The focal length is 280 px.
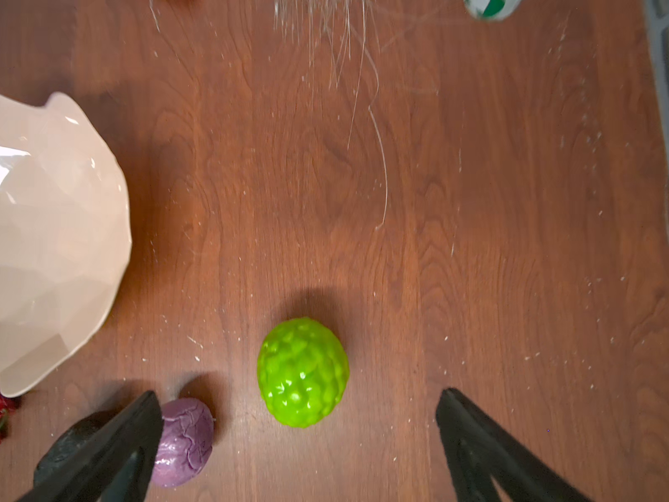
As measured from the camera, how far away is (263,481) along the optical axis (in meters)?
0.26

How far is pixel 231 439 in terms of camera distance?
10.38 inches

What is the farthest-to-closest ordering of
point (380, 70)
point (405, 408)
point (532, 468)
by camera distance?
point (380, 70), point (405, 408), point (532, 468)

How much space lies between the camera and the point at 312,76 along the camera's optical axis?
0.29 metres

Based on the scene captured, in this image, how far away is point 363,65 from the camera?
0.29 m

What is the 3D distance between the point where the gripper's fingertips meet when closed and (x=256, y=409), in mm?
204

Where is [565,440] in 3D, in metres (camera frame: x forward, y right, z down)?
(0.263, 0.195, 0.150)

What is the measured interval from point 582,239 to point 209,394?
369mm

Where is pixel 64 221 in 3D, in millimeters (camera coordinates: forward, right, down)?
(275, -293, -29)

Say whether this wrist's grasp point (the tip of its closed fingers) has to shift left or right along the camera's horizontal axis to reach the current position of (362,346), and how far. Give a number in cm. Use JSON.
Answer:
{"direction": "right", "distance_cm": 3.4}

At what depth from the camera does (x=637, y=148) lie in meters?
0.28

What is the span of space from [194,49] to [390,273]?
310 mm

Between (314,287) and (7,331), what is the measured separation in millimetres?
307

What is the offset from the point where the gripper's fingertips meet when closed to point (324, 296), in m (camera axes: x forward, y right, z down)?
(0.177, -0.002, -0.009)

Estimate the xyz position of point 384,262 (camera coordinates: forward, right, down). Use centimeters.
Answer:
(27.5, 4.6, 1.0)

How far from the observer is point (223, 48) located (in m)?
0.29

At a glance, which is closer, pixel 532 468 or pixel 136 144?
pixel 532 468

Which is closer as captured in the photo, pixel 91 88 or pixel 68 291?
pixel 68 291

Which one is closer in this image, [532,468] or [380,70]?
[532,468]

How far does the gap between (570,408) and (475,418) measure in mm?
257

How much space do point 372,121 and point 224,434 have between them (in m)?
0.32

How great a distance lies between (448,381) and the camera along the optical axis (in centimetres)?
26.6

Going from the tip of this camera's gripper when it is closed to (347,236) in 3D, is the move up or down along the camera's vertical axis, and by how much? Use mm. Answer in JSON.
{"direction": "up", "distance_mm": 63}

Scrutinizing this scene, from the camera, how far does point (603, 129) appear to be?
28.2 centimetres

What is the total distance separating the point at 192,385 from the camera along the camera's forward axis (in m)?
0.27

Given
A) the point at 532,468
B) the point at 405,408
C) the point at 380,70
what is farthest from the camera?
the point at 380,70

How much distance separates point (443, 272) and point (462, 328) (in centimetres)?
4.9
